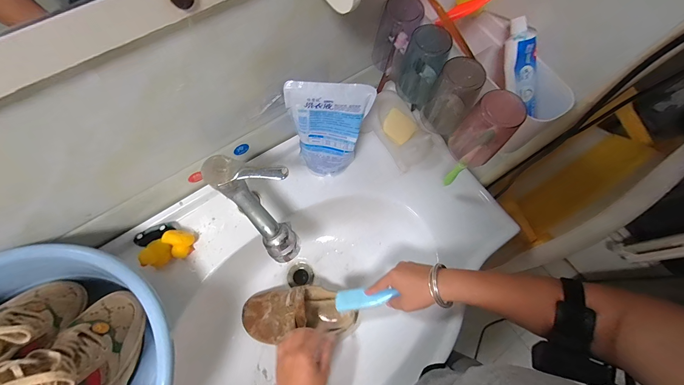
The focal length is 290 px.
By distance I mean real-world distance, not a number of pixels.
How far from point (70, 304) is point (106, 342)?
0.092m

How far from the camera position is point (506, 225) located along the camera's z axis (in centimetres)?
56.6

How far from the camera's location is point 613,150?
28.52 inches

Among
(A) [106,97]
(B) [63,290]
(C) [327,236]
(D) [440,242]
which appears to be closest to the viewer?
(A) [106,97]

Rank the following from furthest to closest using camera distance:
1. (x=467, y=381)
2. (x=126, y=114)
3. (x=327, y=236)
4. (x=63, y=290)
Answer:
(x=327, y=236), (x=63, y=290), (x=126, y=114), (x=467, y=381)

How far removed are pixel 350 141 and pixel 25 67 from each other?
365 mm

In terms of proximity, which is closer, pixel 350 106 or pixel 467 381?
pixel 467 381

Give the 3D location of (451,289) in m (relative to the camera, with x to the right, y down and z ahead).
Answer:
(0.158, 0.140, 0.414)

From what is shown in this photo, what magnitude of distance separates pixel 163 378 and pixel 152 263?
0.199 meters

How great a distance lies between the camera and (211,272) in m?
0.519

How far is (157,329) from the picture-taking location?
373 mm

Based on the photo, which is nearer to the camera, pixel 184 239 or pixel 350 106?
pixel 350 106

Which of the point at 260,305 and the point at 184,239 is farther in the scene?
the point at 260,305

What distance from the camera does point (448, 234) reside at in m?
0.576

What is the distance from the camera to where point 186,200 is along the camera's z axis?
0.538 metres

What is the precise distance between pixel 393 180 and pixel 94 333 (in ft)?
1.717

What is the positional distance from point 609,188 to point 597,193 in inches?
1.09

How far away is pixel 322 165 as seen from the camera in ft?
1.765

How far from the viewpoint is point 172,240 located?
489mm

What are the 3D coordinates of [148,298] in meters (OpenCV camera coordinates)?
(-0.259, 0.142, 0.386)

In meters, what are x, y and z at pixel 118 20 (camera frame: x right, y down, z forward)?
(-0.195, -0.149, 0.251)

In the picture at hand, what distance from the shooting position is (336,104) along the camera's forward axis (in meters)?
0.429

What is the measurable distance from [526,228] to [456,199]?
0.690 feet
